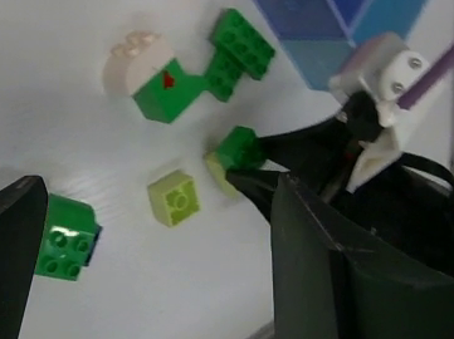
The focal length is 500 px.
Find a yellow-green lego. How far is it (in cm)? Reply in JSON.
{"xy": [172, 193], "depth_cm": 39.0}
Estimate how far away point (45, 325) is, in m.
0.36
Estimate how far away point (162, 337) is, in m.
0.43
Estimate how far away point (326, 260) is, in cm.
9.5
